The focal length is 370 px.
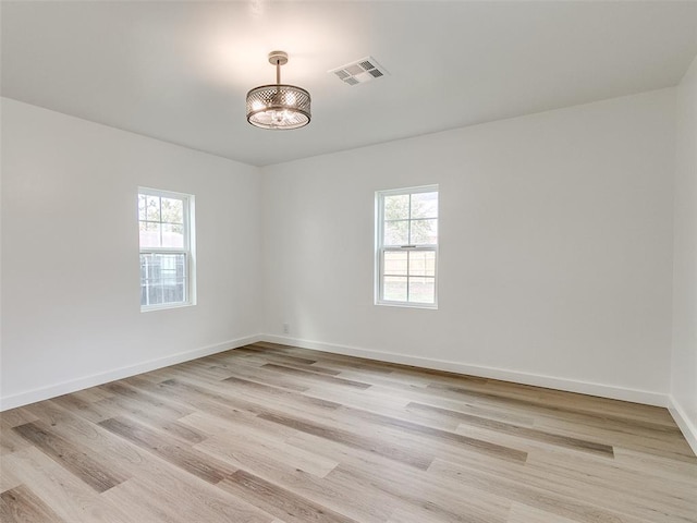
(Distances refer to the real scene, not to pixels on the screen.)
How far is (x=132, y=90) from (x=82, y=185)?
1.18 m

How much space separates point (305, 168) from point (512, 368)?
352 centimetres

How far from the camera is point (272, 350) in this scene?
4953 mm

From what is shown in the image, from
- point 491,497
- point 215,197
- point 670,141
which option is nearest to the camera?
point 491,497

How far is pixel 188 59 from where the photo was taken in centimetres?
249

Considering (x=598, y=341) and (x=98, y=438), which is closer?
(x=98, y=438)

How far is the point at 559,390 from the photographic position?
3.39 metres

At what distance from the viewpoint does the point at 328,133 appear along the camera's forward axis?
3992 mm

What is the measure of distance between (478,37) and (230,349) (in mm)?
4499

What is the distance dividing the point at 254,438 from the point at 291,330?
2696 millimetres

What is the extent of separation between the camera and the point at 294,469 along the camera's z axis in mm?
2180

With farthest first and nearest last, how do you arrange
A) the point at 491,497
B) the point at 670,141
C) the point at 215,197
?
1. the point at 215,197
2. the point at 670,141
3. the point at 491,497

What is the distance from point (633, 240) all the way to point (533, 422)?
1757 millimetres

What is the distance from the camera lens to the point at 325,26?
214cm

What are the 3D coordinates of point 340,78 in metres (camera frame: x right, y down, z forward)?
(-0.06, -1.38, 2.76)

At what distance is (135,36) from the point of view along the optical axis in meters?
2.23

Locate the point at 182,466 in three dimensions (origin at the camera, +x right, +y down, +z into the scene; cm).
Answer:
(-100, 124, 221)

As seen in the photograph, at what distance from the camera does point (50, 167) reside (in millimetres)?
3295

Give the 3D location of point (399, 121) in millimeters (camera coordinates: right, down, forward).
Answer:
(505, -1395, 3645)

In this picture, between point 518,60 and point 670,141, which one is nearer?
point 518,60

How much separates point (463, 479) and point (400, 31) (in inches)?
104

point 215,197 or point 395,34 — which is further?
point 215,197

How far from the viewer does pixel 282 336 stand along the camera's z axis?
5.31 metres
